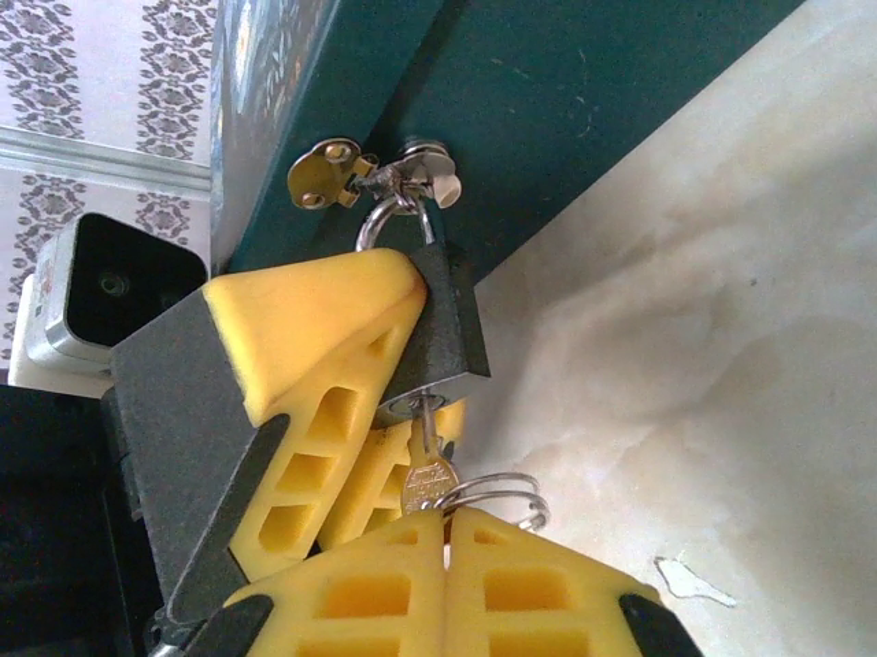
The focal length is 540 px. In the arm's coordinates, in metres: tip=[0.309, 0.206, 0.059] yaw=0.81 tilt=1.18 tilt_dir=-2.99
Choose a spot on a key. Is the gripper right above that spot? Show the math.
Key: pixel (428, 474)
Where the gripper would land: (637, 513)
Error right in the picture ~ -0.005 m
Error up in the picture ~ 0.010 m
Picture right, in the arm's axes = (cos(yaw), sin(yaw)) = (cos(0.81), sin(0.81)) = (0.689, 0.724)
Picture up, in the arm's axes = (-sin(yaw), cos(yaw)) = (-0.724, 0.689)
Move = error right * picture right + error up * picture up = -0.005 * (0.689, 0.724) + 0.010 * (-0.724, 0.689) = (-0.011, 0.003) m
Target = tip + move = (0.309, 0.206) + (-0.011, 0.003) = (0.298, 0.209) m
Distance to move = sqrt((-0.011)**2 + 0.003**2) = 0.011 m
Lined up (within 0.02 m)? 0.011 < 0.02, so yes
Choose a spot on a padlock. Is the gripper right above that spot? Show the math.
Padlock: pixel (452, 322)
Where the gripper would land: (637, 513)
Error right in the picture ~ 0.002 m
Error up in the picture ~ 0.038 m
Picture right, in the arm's axes = (cos(yaw), sin(yaw)) = (cos(0.81), sin(0.81)) = (0.689, 0.724)
Picture up, in the arm's axes = (-sin(yaw), cos(yaw)) = (-0.724, 0.689)
Move = error right * picture right + error up * picture up = 0.002 * (0.689, 0.724) + 0.038 * (-0.724, 0.689) = (-0.026, 0.028) m
Target = tip + move = (0.309, 0.206) + (-0.026, 0.028) = (0.283, 0.234) m
Distance to move = sqrt((-0.026)**2 + 0.028**2) = 0.038 m
Lined up (within 0.02 m)? 0.038 >= 0.02, so no
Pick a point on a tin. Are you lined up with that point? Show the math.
Tin: pixel (603, 95)
Where the gripper would land: (637, 513)
Error right in the picture ~ 0.015 m, after correcting for the viewing angle (in raw pixels, the point is left of the landing spot)
Error up in the picture ~ 0.083 m
Picture right, in the arm's axes = (cos(yaw), sin(yaw)) = (cos(0.81), sin(0.81)) = (0.689, 0.724)
Picture up, in the arm's axes = (-sin(yaw), cos(yaw)) = (-0.724, 0.689)
Move = error right * picture right + error up * picture up = 0.015 * (0.689, 0.724) + 0.083 * (-0.724, 0.689) = (-0.050, 0.068) m
Target = tip + move = (0.309, 0.206) + (-0.050, 0.068) = (0.259, 0.274) m
Distance to move = sqrt((-0.050)**2 + 0.068**2) = 0.084 m
Lined up (within 0.02 m)? 0.084 >= 0.02, so no
